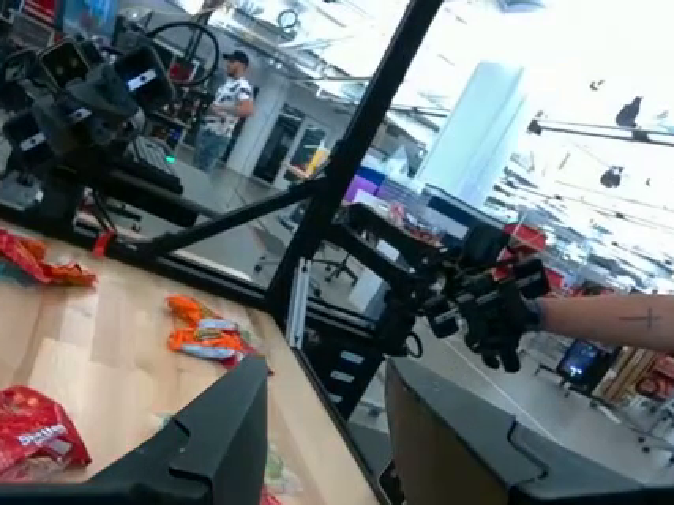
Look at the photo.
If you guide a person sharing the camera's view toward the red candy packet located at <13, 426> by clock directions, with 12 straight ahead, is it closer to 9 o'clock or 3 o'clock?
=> 9 o'clock
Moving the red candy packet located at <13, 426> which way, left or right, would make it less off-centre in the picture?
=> Right
